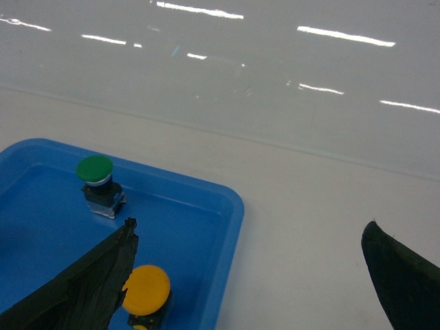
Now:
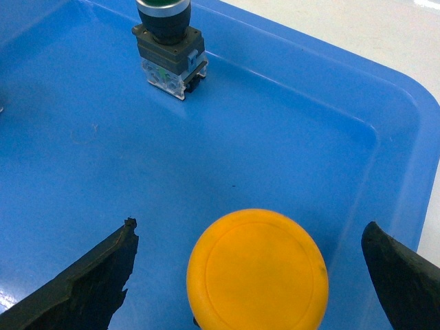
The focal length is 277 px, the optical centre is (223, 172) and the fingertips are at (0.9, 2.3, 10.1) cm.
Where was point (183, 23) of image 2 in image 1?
[108, 184]
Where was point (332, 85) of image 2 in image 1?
[195, 196]
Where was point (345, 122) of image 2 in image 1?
[206, 213]
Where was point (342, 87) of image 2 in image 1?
[200, 196]
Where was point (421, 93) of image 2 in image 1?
[232, 193]
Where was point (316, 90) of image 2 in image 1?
[189, 199]
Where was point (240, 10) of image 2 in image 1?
[140, 164]
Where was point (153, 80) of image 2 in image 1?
[94, 210]
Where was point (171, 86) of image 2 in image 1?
[105, 212]
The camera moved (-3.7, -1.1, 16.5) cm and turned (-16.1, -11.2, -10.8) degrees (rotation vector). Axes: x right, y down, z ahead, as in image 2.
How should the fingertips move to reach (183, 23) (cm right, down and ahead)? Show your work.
In image 1: (108, 184)
Lens distortion: small
Without the rotation = (108, 184) rotated by (16.1, 11.2, 10.8) degrees = (172, 90)
Parallax in y = 90 − 23 = 67 px
Pixels from centre = 90 − 172 = -82 px
Depth = (focal length × move down − pixels from centre × move ahead) / parallax = (277 × (-1.1) − (-82) × 16.5) / 67 = (-304.7 − (-1353)) / 67 = 1048.3 / 67 = 15.6 cm
Right of the camera = (x − centre x) × depth / focal length = (183 − 223) × 15.6 / 277 = -2.3 cm
Down from the camera = (y − centre y) × depth / focal length = (23 − 172) × 15.6 / 277 = -8.4 cm
Offset = (right, down, depth) − fingertips = (-2.3, -8.4, 15.6) − (0.9, 2.3, 10.1) = (-3.2, -10.7, 5.5) cm
If I closed now, would that point be between the fingertips? no
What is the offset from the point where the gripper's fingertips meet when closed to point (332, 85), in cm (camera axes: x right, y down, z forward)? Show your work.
In image 1: (195, 196)
Lens distortion: small
Without the rotation = (195, 196) rotated by (16.1, 11.2, 10.8) degrees = (253, 117)
Parallax in x = 253 − 332 = -79 px
Pixels from centre = 253 − 223 = 30 px
Depth = (focal length × move right − pixels from centre × move ahead) / parallax = (277 × (-3.7) − 30 × 16.5) / (-79) = (-1024.9 − 495) / (-79) = -1519.9 / (-79) = 19.2 cm
Right of the camera = (x − centre x) × depth / focal length = (332 − 223) × 19.2 / 277 = 7.6 cm
Down from the camera = (y − centre y) × depth / focal length = (85 − 172) × 19.2 / 277 = -6.0 cm
Offset = (right, down, depth) − fingertips = (7.6, -6.0, 19.2) − (0.9, 2.3, 10.1) = (6.7, -8.3, 9.1) cm
If I closed now, would that point be between the fingertips? no
